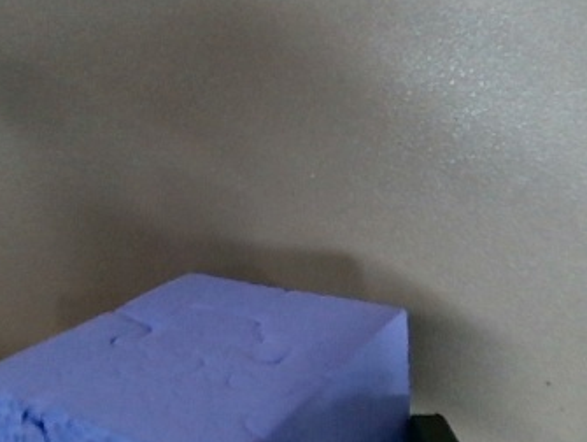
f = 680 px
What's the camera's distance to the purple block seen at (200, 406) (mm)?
112 millimetres

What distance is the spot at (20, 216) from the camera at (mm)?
166 millimetres

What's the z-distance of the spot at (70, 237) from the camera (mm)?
167 millimetres

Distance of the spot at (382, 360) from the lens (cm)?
13.8 centimetres

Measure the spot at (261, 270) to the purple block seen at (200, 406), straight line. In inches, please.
2.4 inches

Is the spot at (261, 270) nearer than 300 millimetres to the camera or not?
yes

